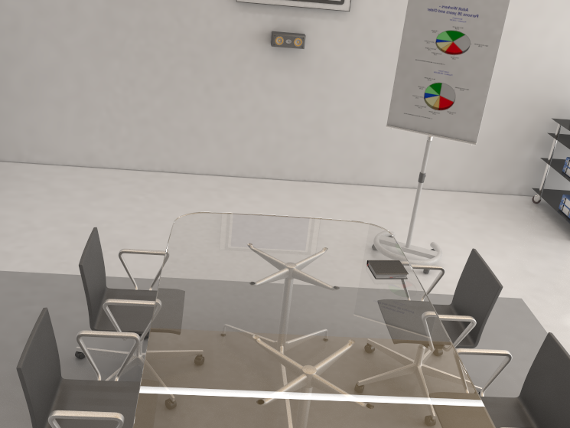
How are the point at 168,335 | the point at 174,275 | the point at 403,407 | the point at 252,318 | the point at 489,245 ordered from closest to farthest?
the point at 403,407 < the point at 168,335 < the point at 252,318 < the point at 174,275 < the point at 489,245

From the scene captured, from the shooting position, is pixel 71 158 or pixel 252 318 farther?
pixel 71 158

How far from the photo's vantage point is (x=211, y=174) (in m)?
6.70

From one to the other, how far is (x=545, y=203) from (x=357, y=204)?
2006 millimetres

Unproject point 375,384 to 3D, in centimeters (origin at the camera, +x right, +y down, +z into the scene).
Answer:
(37, 70, 277)

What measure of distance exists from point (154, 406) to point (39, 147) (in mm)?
4568

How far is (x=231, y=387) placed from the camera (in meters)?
2.65

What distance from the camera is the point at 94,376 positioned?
372 cm

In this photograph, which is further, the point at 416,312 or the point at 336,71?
the point at 336,71

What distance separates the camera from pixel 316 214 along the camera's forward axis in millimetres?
6096

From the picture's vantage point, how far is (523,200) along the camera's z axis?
22.7 ft

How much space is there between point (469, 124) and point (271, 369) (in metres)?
2.83

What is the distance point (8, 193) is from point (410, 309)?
3963 mm

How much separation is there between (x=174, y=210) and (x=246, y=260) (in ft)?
7.79

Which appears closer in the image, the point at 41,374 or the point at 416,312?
the point at 41,374

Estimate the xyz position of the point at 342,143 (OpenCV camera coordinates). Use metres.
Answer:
(0.56, -0.69, 6.67)

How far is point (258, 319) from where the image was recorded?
311 cm

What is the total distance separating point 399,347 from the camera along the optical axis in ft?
9.95

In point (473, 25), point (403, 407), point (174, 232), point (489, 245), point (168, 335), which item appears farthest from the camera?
point (489, 245)

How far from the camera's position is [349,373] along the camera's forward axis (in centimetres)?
282

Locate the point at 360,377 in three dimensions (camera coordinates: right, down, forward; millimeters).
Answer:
(312, 676, 2799)

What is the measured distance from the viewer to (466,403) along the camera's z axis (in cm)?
272

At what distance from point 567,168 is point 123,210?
159 inches
